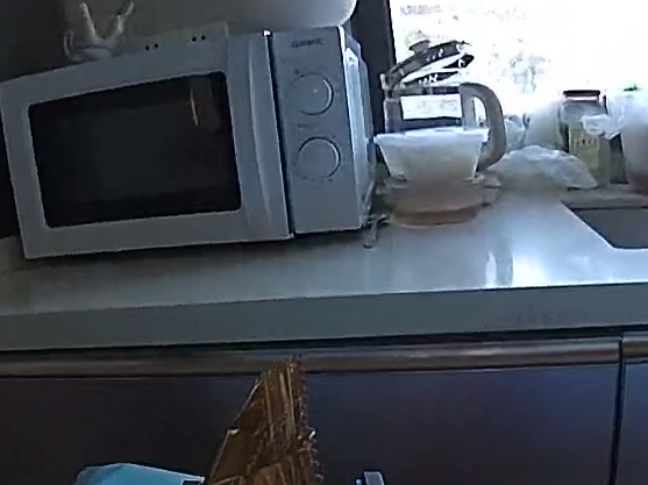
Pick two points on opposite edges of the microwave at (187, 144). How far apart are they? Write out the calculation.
Physical size ≈ 23.8 cm
Edges: (180, 41), (195, 244)
Apparent size = sqrt((195 - 180)^2 + (244 - 41)^2) = 204 px
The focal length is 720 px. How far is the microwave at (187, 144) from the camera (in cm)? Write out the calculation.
Distance from the camera = focal length * physical size / apparent size = 720 * 23.8 / 204 = 84.0 cm
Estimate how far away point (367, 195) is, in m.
0.85
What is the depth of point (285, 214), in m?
0.81
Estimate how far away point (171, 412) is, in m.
0.69
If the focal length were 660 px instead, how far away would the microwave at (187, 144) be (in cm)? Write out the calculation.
Distance from the camera = focal length * physical size / apparent size = 660 * 23.8 / 204 = 77.0 cm
